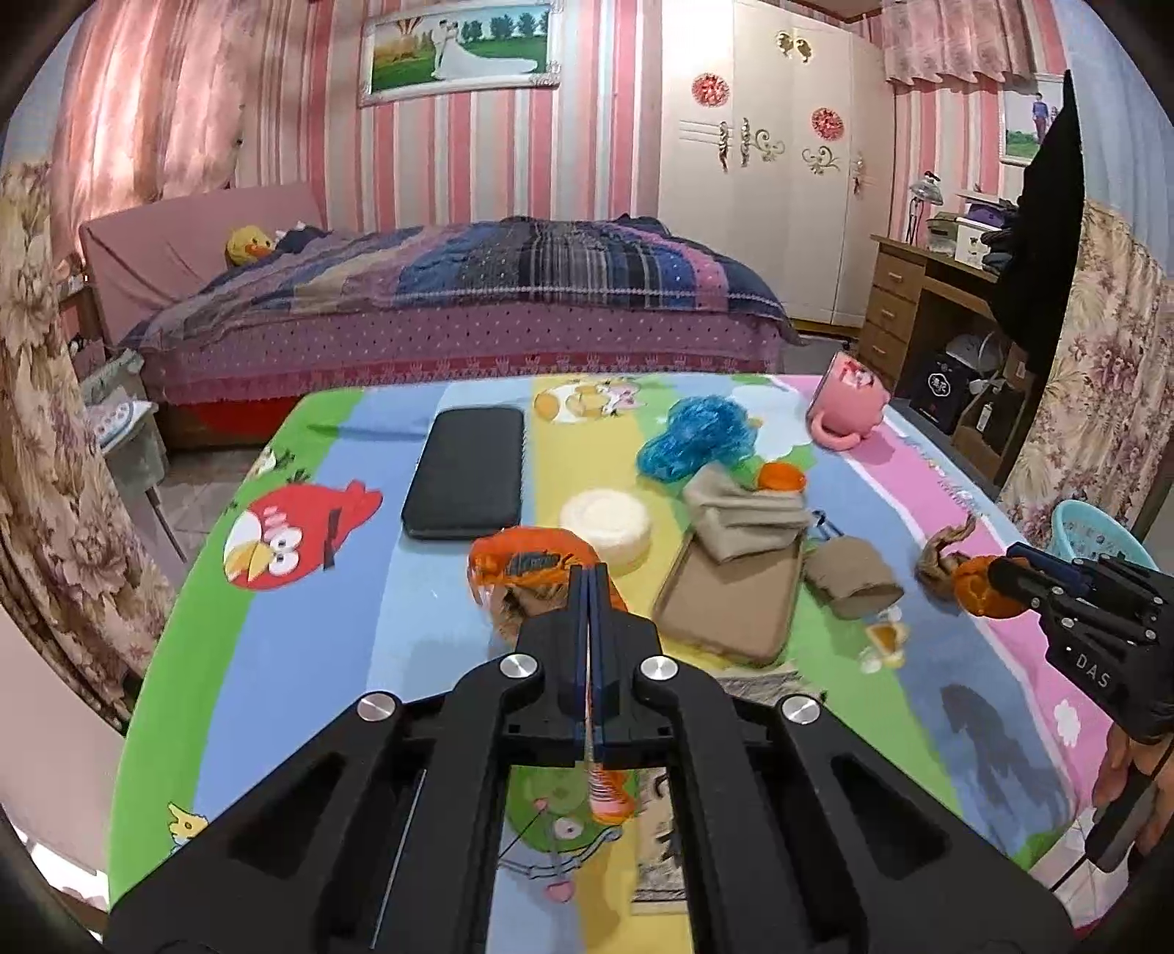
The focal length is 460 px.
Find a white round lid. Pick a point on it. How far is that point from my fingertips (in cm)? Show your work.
Where the fingertips would meet: pixel (586, 585), depth ≈ 13.1 cm
White round lid: pixel (606, 525), depth ≈ 27.7 cm
Ahead = object depth − fingertip depth = 27.7 − 13.1 = 14.6 cm
Right of the fingertips ≈ 1.2 cm
Down from the fingertips ≈ 0.1 cm
Straight-line distance = √(ahead² + right² + down²) = √(14.6² + 1.2² + 0.1²) = 14.6 cm
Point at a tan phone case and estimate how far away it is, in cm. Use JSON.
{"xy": [723, 595], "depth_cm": 24.9}
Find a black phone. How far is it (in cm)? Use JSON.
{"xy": [467, 470], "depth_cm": 32.4}
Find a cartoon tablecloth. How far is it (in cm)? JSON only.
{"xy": [309, 632], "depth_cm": 21.3}
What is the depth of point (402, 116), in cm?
210.0
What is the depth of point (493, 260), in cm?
106.7
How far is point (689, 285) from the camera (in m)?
1.048
